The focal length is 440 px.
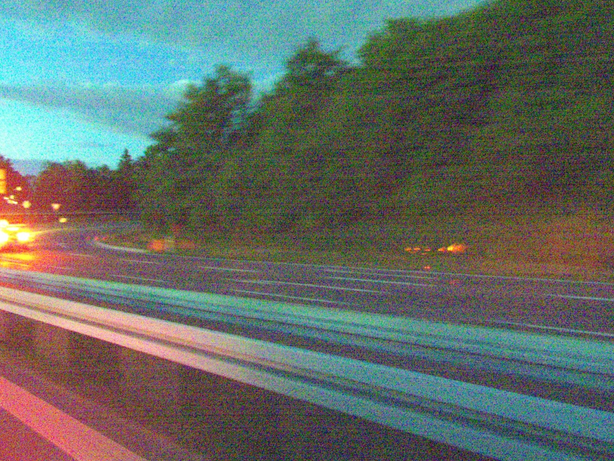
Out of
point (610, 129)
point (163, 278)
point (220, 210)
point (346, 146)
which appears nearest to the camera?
point (163, 278)

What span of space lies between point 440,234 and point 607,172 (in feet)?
21.0

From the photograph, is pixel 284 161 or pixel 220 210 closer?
pixel 284 161

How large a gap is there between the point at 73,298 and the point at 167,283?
271cm

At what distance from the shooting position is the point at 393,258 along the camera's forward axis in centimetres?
2012

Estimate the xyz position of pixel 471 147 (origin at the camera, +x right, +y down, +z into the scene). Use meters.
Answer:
(7.31, -3.62, 20.62)

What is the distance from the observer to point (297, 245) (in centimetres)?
2421

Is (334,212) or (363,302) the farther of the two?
(334,212)

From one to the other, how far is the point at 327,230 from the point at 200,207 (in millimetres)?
12397

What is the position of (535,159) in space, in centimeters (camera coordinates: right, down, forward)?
(856, -261, 1759)

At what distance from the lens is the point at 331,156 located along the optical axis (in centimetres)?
2416

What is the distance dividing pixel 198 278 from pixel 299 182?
1256 centimetres

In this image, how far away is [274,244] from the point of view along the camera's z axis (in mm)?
25754

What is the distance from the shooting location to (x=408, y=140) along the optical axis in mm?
23044

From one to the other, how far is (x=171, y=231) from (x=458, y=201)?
2384 cm

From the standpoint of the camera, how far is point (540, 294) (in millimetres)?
9784

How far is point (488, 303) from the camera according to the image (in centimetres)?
856

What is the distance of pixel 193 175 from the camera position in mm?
33756

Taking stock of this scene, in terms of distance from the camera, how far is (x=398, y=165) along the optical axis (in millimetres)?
23495

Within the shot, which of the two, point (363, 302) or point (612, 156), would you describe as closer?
point (363, 302)

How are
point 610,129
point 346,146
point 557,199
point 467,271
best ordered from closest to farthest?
point 467,271
point 610,129
point 557,199
point 346,146

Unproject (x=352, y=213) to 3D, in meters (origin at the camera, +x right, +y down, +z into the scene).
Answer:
(2.42, -0.86, 23.93)

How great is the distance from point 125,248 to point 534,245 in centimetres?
2294
